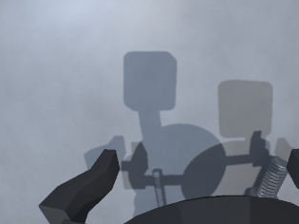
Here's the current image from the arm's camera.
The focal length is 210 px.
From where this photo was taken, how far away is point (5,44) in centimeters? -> 13.5 centimetres
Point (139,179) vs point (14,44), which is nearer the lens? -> point (14,44)
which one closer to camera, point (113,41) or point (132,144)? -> point (113,41)
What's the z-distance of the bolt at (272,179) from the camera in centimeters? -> 15.5 centimetres
